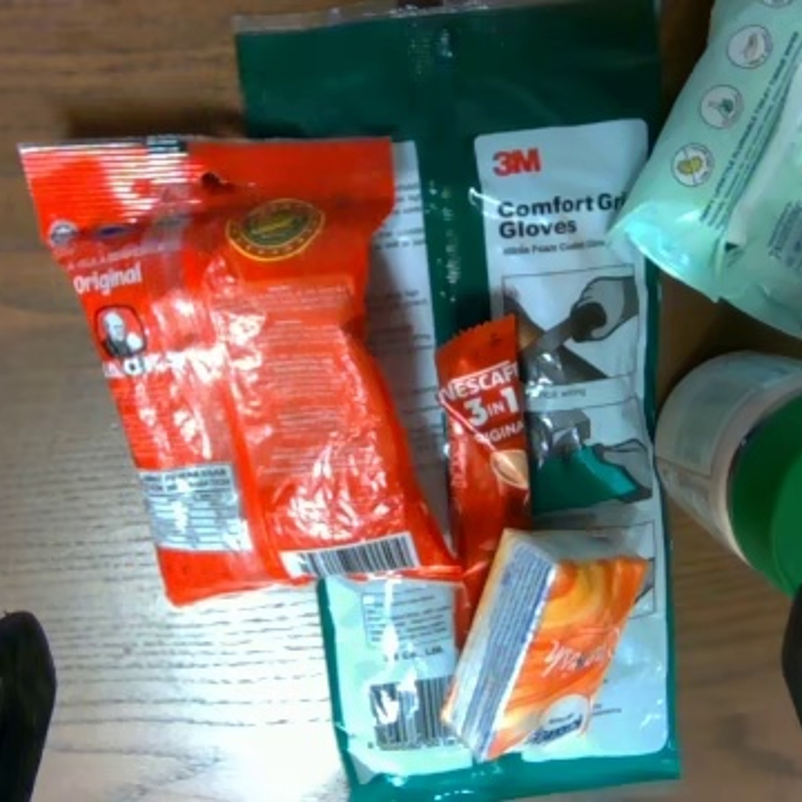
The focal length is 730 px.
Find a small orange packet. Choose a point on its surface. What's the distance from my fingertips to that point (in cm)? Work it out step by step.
Where the fingertips would meet: pixel (399, 663), depth: about 9.5 cm
Small orange packet: pixel (569, 578), depth: about 22.6 cm
Ahead = object depth - fingertip depth = 22.6 - 9.5 = 13.1 cm
Right of the fingertips: about 5.3 cm
Down from the fingertips: about 2.2 cm
Total distance = sqrt(ahead^2 + right^2 + down^2) = sqrt(13.1^2 + 5.3^2 + 2.2^2) = 14.3 cm
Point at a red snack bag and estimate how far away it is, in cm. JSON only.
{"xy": [208, 232], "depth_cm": 21.5}
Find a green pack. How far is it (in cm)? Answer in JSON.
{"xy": [751, 190], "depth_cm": 23.2}
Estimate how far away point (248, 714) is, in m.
0.290
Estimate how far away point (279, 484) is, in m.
0.230
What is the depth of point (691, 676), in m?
0.299
